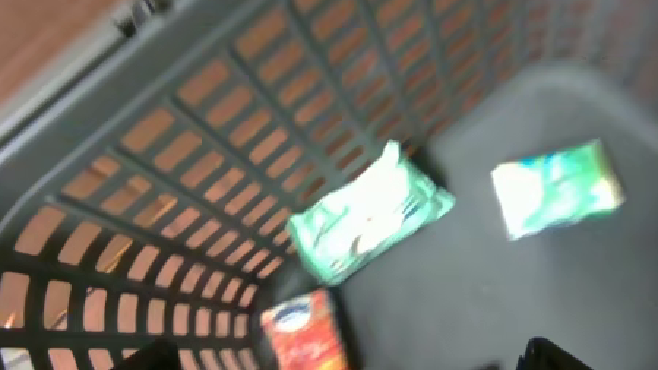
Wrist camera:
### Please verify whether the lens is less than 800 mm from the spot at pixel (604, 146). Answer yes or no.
Yes

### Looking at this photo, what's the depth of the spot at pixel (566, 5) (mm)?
335 mm

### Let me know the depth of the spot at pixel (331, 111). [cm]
29.7 cm

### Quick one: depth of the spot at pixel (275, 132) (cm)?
28.3 cm

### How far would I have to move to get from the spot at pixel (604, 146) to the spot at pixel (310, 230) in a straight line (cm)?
23.3 cm

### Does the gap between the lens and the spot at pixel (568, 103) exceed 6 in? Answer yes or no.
Yes

